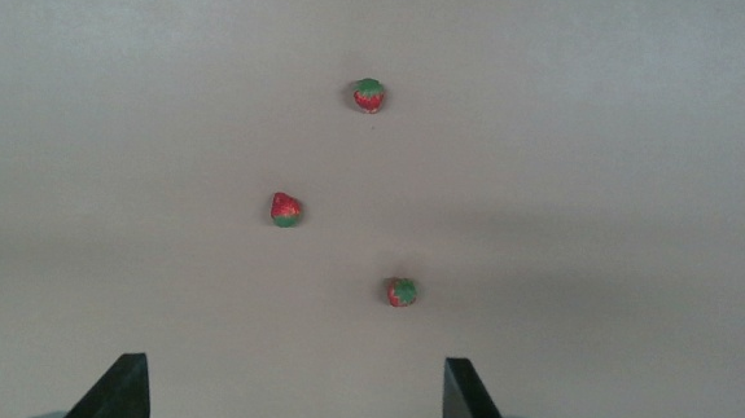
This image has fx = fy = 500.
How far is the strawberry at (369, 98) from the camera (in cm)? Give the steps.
Actual size ≈ 3.5 cm
Edge pixels: (369, 79), (369, 113)
Size in the image = 113 − 79 = 34 px
Distance = focal length × actual size ÷ size in the image = 500 × 3.5 ÷ 34 = 51.5 cm
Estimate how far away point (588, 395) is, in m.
0.61
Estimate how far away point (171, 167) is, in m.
0.54
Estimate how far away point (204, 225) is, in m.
0.56
